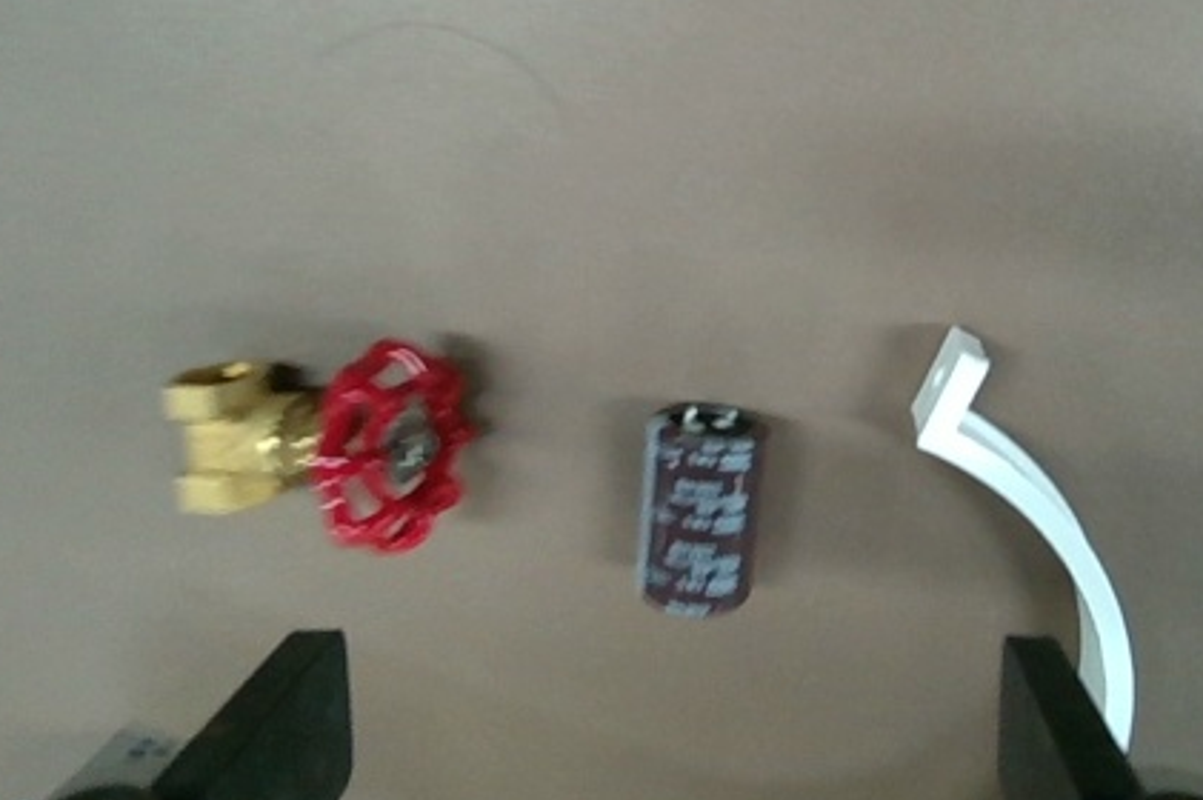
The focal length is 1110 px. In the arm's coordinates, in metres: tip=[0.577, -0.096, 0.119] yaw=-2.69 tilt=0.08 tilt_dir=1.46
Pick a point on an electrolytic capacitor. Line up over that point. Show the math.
Electrolytic capacitor: at (710, 512)
Going straight down, the gripper lands at: (719, 468)
Offset right in the picture ≈ -0.002 m
Offset up in the picture ≈ -0.011 m
Picture right, in the arm's axes = (cos(yaw), sin(yaw)) = (cos(-2.69), sin(-2.69)) = (-0.900, -0.436)
Picture up, in the arm's axes = (-sin(yaw), cos(yaw)) = (0.436, -0.900)
Move = offset right × picture right + offset up × picture up = -0.002 × (-0.900, -0.436) + (-0.011) × (0.436, -0.900) = (-0.003, 0.011) m
New position = tip + move = (0.577, -0.096) + (-0.003, 0.011) = (0.574, -0.085) m
Distance to move = √((-0.003)² + 0.011²) = 0.011 m
Lined up before moving (within 0.02 m)? 0.011 < 0.02, so yes
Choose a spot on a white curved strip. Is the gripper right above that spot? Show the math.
White curved strip: at (1055, 538)
Going straight down, the gripper lands at: (719, 468)
Offset right in the picture ≈ 0.081 m
Offset up in the picture ≈ -0.017 m
Picture right, in the arm's axes = (cos(yaw), sin(yaw)) = (cos(-2.69), sin(-2.69)) = (-0.900, -0.436)
Picture up, in the arm's axes = (-sin(yaw), cos(yaw)) = (0.436, -0.900)
Move = offset right × picture right + offset up × picture up = 0.081 × (-0.900, -0.436) + (-0.017) × (0.436, -0.900) = (-0.080, -0.020) m
New position = tip + move = (0.577, -0.096) + (-0.080, -0.020) = (0.497, -0.116) m
Distance to move = √((-0.080)² + (-0.020)²) = 0.082 m
Lined up (within 0.02 m)? 0.082 ≥ 0.02, so no
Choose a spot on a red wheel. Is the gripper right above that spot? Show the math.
Red wheel: at (367, 444)
Going straight down, the gripper lands at: (719, 468)
Offset right in the picture ≈ -0.081 m
Offset up in the picture ≈ 0.010 m
Picture right, in the arm's axes = (cos(yaw), sin(yaw)) = (cos(-2.69), sin(-2.69)) = (-0.900, -0.436)
Picture up, in the arm's axes = (-sin(yaw), cos(yaw)) = (0.436, -0.900)
Move = offset right × picture right + offset up × picture up = -0.081 × (-0.900, -0.436) + 0.010 × (0.436, -0.900) = (0.077, 0.026) m
New position = tip + move = (0.577, -0.096) + (0.077, 0.026) = (0.654, -0.070) m
Distance to move = √(0.077² + 0.026²) = 0.081 m
Lined up (within 0.02 m)? 0.081 ≥ 0.02, so no
